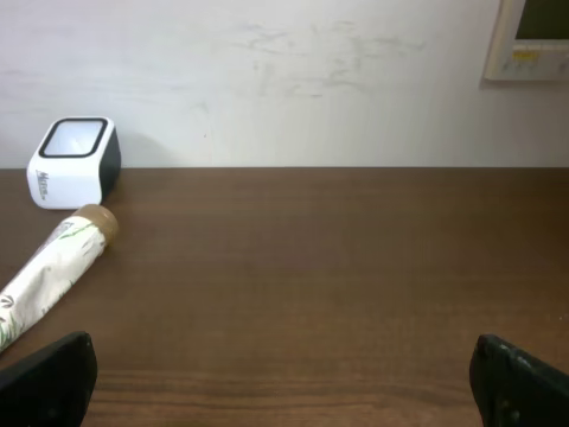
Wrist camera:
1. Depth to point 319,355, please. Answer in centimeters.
About 30.2 cm from the camera.
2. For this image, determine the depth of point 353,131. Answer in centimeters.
Estimated at 61.4 cm.
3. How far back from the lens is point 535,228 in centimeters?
Roughly 47.9 cm from the viewpoint.
